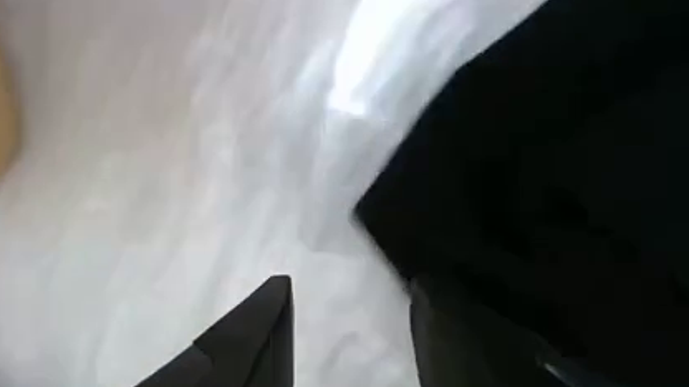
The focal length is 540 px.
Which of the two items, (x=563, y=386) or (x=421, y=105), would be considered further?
(x=421, y=105)

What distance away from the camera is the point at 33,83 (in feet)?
0.604

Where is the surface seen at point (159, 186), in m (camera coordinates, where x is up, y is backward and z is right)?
(0.003, -0.181, -0.064)

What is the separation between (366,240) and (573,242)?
0.059 metres

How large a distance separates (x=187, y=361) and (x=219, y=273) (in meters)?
0.116

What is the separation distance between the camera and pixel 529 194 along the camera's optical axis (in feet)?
0.501

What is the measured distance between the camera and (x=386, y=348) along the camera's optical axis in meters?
0.174

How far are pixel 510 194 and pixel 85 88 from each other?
144 millimetres

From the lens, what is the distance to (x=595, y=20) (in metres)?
0.145

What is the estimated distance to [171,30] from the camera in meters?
0.172

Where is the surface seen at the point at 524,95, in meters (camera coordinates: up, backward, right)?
(0.027, -0.150, 0.048)

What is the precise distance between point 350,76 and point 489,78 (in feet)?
0.131

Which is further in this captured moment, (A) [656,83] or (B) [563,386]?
(A) [656,83]

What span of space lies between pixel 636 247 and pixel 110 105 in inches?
6.60

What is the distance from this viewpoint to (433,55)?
0.158 m

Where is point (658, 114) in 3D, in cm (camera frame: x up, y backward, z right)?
(2.0, -14.3, 7.9)

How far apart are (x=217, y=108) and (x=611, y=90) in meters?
0.114

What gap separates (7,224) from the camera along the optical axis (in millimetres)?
195

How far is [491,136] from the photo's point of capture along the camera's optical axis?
6.04 inches

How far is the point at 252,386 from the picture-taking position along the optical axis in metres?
0.064
